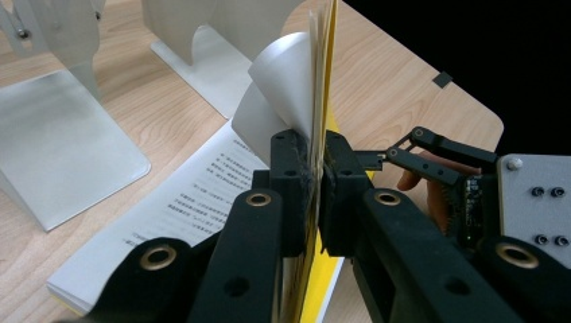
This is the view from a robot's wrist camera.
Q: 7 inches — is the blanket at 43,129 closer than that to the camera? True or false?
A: I can't spot any blanket.
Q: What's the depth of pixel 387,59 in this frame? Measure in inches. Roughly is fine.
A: About 18 inches.
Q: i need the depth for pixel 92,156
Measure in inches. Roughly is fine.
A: About 9 inches.
